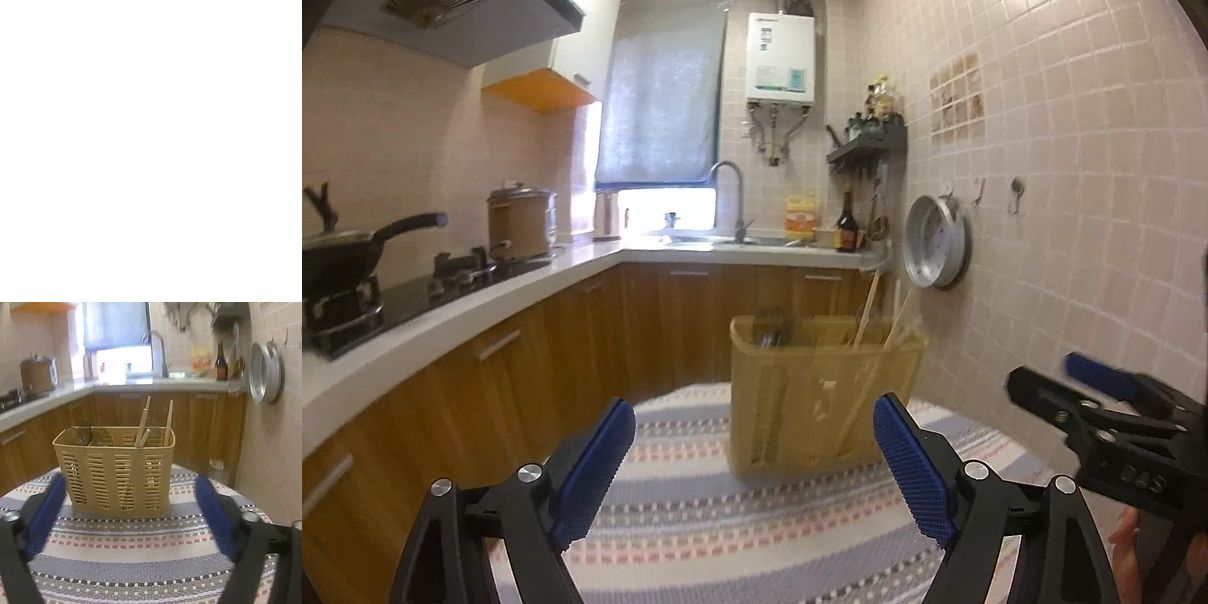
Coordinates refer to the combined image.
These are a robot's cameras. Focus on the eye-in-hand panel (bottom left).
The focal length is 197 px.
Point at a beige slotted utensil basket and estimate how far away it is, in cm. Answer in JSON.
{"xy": [115, 471], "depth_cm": 28.5}
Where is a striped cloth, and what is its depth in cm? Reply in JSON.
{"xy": [133, 557], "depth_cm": 24.4}
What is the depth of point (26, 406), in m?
0.81
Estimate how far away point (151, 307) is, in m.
1.53
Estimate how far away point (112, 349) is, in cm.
180.9
